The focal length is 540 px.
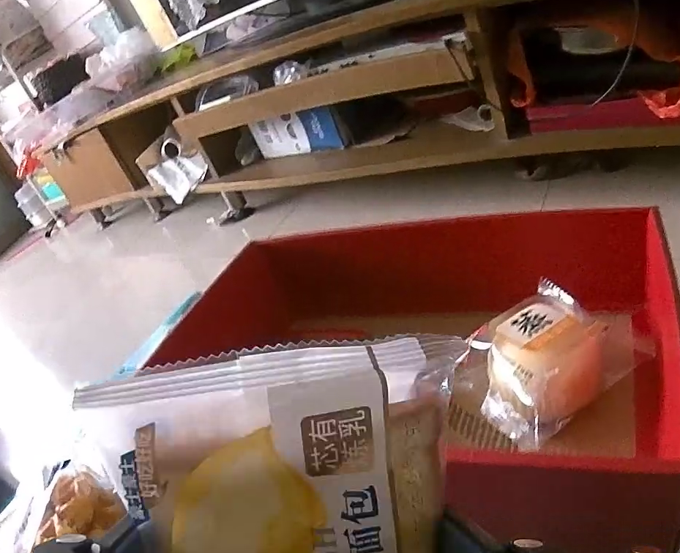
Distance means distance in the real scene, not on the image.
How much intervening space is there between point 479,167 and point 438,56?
345mm

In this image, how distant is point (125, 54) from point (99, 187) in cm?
45.9

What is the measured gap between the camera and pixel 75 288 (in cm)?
153.3

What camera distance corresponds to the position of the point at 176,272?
127.4cm

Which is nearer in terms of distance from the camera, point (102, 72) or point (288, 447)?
point (288, 447)

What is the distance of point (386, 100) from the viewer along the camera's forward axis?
1.14m

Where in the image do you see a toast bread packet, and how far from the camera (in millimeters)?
(285, 507), 100 millimeters

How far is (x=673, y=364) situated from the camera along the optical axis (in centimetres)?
19.4

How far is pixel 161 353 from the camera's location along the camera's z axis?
0.31 meters

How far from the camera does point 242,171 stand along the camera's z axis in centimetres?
125.7

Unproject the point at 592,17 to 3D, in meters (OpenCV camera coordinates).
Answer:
(0.401, -0.431, 0.739)

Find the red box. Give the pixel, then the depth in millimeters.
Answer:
(570, 499), 169 millimeters

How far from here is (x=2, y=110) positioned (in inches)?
77.96

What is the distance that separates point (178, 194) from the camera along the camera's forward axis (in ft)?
4.39

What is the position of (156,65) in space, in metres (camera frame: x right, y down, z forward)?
(-0.528, -0.657, 1.501)

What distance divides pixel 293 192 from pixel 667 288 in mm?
1173

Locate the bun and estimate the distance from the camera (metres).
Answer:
[541, 368], 0.235 metres

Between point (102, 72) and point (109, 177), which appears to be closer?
point (102, 72)

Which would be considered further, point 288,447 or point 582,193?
point 582,193

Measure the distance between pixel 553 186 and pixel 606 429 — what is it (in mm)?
803
